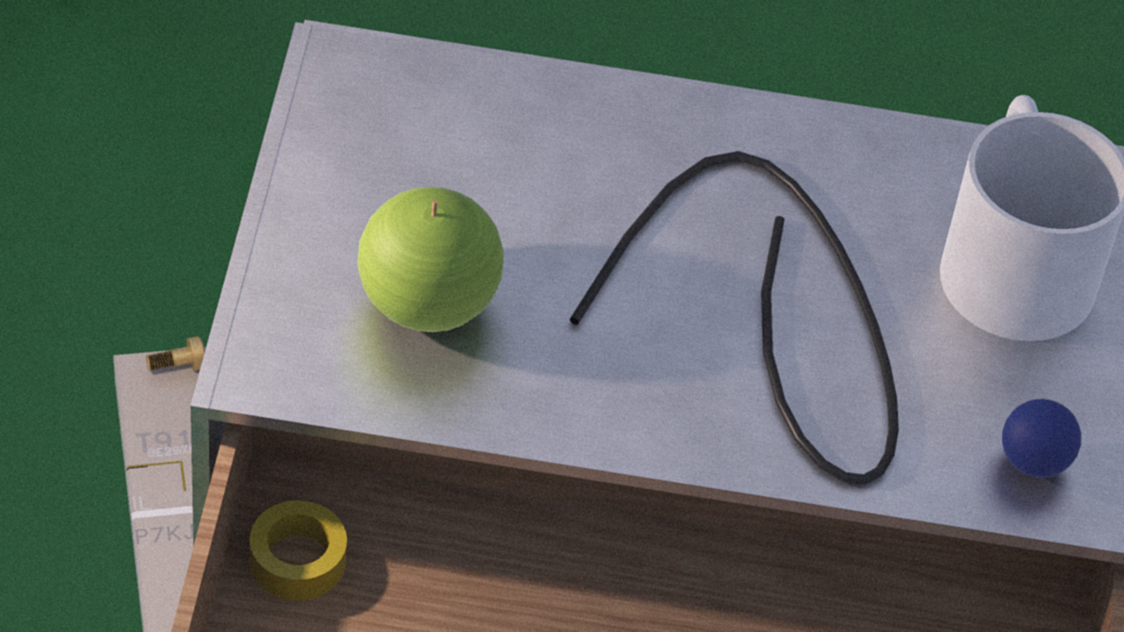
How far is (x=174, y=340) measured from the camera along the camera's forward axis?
3.13 metres

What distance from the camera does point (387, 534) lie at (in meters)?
1.63

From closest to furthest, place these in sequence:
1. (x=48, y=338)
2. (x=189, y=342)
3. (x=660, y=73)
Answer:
(x=189, y=342) < (x=48, y=338) < (x=660, y=73)

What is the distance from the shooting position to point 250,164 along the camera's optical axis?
328.9cm

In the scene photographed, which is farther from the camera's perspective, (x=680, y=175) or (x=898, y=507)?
(x=680, y=175)

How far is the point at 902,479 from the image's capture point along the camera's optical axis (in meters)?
1.58

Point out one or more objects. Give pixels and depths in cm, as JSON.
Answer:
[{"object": "bolt", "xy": [178, 356], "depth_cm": 212.2}]

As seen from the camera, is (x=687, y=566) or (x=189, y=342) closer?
(x=687, y=566)

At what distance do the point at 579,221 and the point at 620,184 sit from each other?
0.04 meters

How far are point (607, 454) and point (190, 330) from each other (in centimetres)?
161.7

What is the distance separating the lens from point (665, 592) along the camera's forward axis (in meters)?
1.62

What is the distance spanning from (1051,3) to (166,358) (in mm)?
1683

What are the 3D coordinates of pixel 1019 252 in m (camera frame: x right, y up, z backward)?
(0.233, 0.032, -1.592)

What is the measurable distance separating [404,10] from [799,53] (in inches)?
17.31

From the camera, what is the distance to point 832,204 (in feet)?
5.56

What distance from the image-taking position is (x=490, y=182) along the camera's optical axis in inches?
66.31

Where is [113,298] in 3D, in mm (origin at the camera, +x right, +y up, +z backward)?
(-453, 17, -3158)

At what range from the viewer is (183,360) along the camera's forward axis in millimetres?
2124
